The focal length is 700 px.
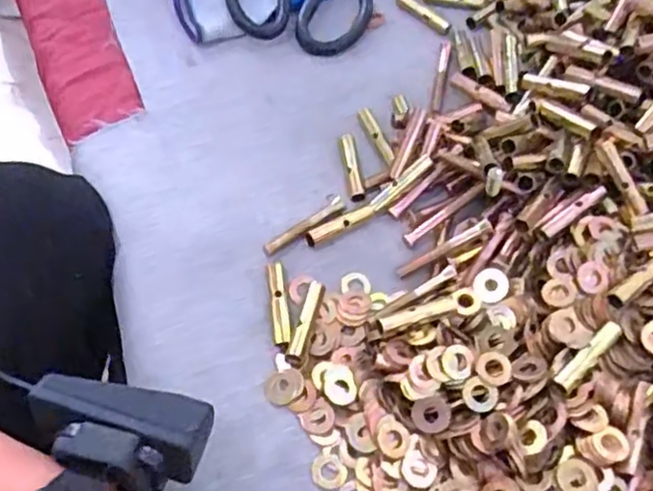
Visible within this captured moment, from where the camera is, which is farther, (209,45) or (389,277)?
(209,45)

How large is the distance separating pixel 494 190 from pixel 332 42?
0.158 m

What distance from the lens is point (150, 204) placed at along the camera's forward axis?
1.261 feet

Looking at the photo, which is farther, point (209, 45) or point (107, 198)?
point (209, 45)

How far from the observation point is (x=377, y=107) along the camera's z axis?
43.9 centimetres

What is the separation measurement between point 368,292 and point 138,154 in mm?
158

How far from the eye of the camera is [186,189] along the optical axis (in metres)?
0.389

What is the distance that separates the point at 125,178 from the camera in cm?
39.9

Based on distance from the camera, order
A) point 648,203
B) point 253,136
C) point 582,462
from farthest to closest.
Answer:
point 253,136, point 648,203, point 582,462

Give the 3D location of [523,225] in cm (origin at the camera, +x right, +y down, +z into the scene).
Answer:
(10.1, -1.0, 36.0)

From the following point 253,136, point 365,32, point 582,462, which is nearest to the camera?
point 582,462

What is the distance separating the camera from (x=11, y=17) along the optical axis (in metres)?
1.000

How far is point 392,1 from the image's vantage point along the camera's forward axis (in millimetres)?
479

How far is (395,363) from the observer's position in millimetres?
345

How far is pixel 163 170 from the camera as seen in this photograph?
401 millimetres

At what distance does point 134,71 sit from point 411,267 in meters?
0.220

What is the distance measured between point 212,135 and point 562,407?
245 millimetres

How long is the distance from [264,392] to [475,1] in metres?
0.305

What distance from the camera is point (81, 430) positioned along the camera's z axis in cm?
27.3

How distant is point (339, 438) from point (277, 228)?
115 millimetres

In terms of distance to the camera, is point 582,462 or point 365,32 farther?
point 365,32

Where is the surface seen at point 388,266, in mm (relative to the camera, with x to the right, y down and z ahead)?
(34, 11, 386)

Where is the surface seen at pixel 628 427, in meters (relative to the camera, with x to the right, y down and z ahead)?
(0.139, 0.084, 0.322)
